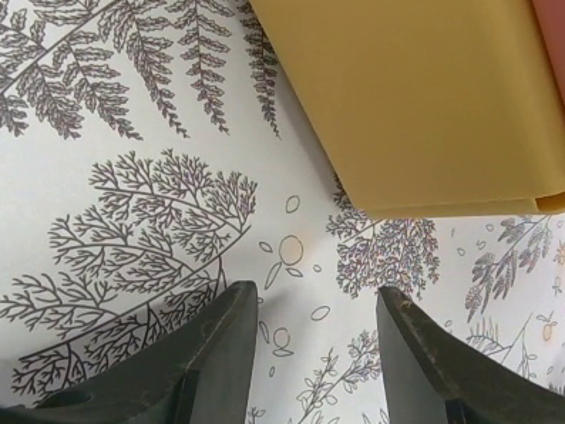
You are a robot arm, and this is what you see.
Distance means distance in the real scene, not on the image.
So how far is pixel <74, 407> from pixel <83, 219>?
6.5 centimetres
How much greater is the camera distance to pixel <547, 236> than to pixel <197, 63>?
12.2 centimetres
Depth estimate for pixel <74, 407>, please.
7.0 centimetres
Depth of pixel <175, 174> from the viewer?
14.4 centimetres
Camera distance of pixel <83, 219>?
12.8 centimetres
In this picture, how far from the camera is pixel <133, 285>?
13.5 centimetres
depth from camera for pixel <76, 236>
12.7 centimetres
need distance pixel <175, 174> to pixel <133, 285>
3.0 centimetres
